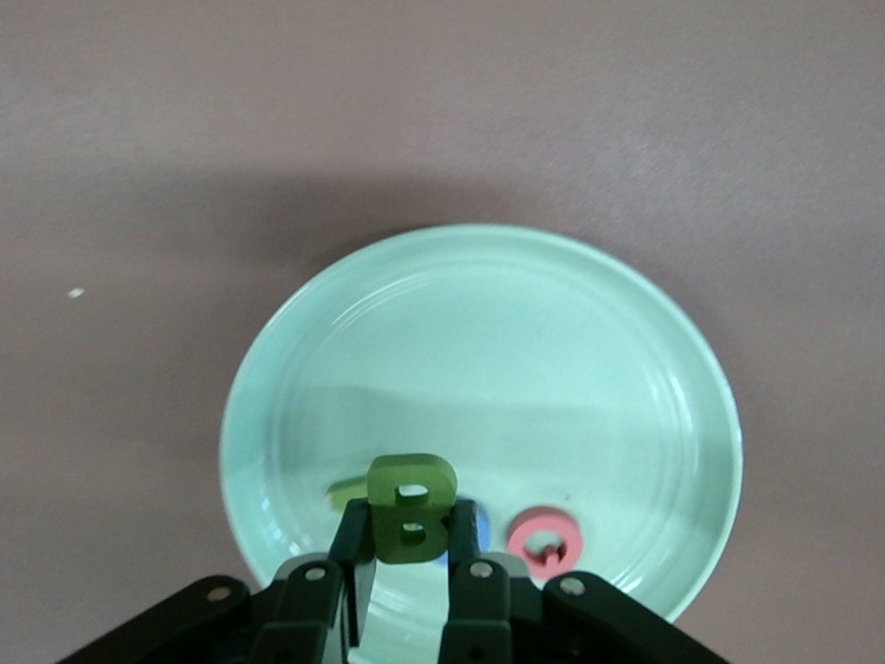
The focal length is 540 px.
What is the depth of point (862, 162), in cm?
19.3
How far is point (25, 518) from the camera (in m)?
0.252
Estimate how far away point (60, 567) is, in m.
0.258
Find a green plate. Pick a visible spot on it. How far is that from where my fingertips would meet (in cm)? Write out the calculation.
Where the fingertips would meet: pixel (410, 529), depth ~ 16.4 cm
Green plate: pixel (505, 352), depth ~ 21.5 cm
Ahead = object depth - fingertip depth = 21.5 - 16.4 = 5.1 cm
Right of the fingertips ~ 3.5 cm
Down from the fingertips ~ -5.3 cm
Total distance = sqrt(ahead**2 + right**2 + down**2) = sqrt(5.1**2 + 3.5**2 + (-5.3)**2) = 8.1 cm
